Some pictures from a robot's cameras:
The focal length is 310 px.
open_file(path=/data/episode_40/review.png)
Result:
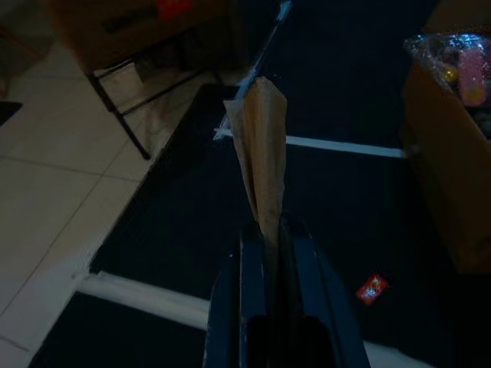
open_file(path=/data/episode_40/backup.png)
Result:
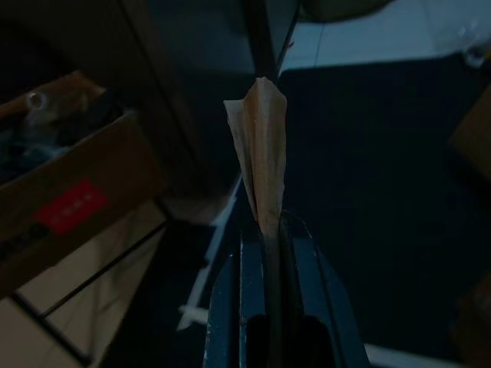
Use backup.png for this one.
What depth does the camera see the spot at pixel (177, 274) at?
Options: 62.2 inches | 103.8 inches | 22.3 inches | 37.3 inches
37.3 inches
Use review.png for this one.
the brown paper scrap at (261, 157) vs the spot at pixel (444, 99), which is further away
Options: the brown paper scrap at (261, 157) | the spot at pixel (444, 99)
the spot at pixel (444, 99)
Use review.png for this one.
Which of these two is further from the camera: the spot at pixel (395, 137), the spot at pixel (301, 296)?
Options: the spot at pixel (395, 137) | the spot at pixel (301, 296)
the spot at pixel (395, 137)
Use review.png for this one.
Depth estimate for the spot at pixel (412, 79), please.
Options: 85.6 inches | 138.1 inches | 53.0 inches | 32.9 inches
32.9 inches
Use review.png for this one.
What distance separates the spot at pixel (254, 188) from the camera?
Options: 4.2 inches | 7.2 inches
4.2 inches
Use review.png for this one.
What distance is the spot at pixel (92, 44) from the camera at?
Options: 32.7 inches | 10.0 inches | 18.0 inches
32.7 inches
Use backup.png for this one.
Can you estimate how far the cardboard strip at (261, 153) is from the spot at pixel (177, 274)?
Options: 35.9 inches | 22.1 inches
35.9 inches
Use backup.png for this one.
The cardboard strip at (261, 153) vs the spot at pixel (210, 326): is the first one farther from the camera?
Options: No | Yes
Yes
